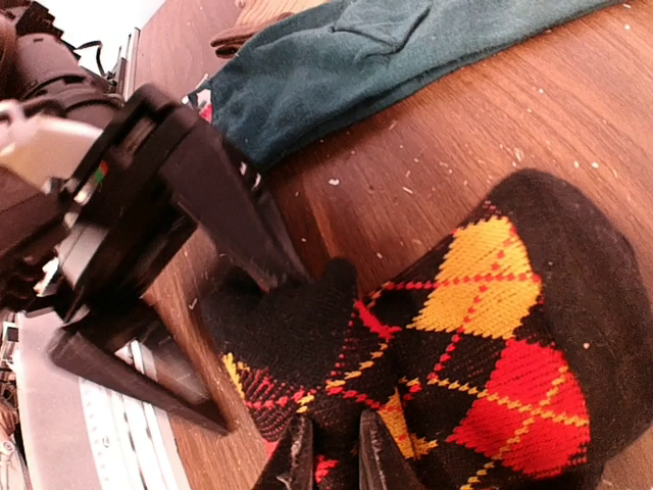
Input: I want to know how far point (337,426) is from the camera. A rough figure will do.
Output: Roughly 8 centimetres
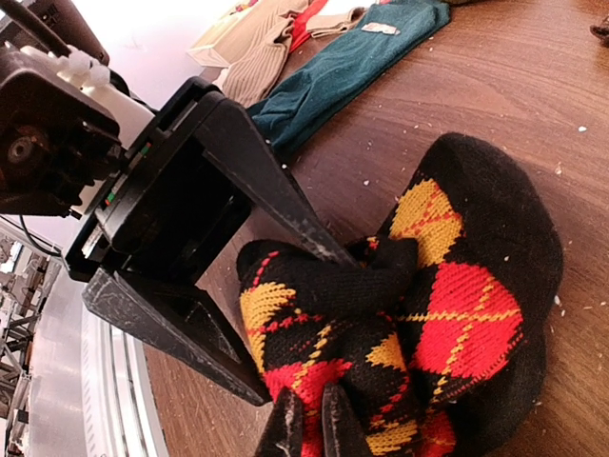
Input: I want to know how far point (512,355) is from the camera. A rough figure will do.
Output: Roughly 7 centimetres
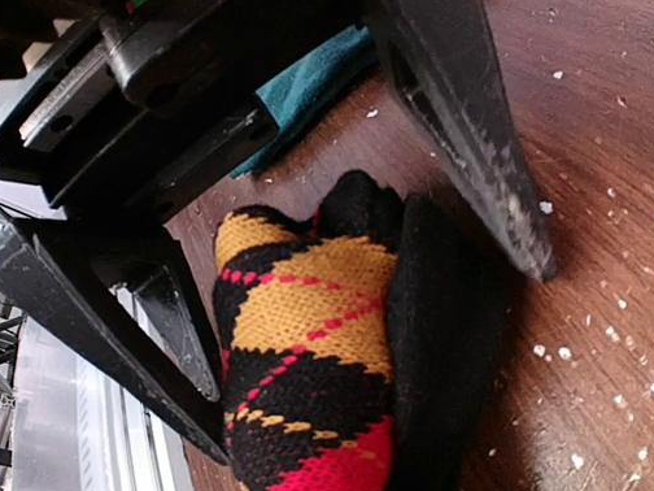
Input: I want to know how far point (112,330) is from the camera. A rough figure will do.
Output: Roughly 9 centimetres
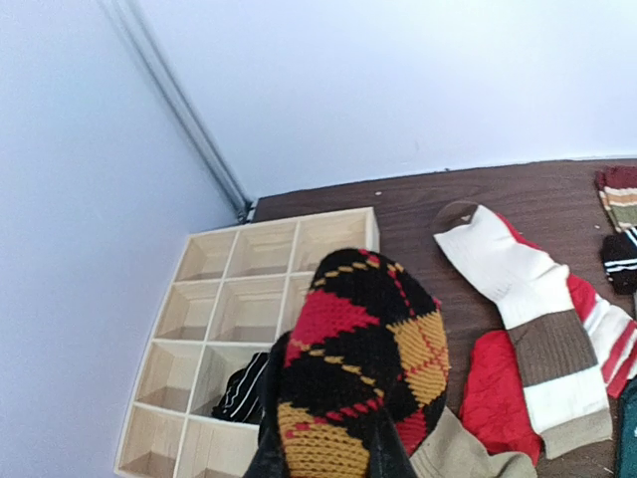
Input: I want to know how far point (374,320) is from the camera. A rough figure will do.
Output: Roughly 8 centimetres
